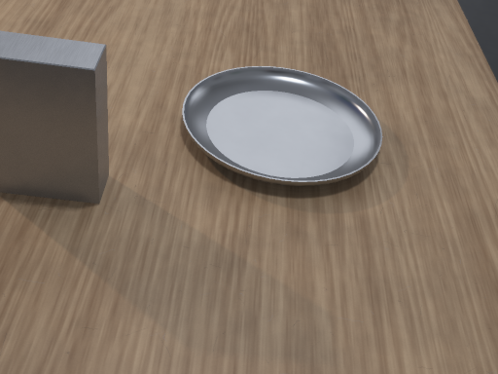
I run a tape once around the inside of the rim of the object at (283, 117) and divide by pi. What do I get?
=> 19.9cm.
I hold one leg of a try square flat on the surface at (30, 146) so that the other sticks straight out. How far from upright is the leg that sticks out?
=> 90°.
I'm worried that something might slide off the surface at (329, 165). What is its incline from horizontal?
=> 0°.
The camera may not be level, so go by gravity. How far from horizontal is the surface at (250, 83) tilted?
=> 21°.
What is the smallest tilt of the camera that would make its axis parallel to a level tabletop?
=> 40°.
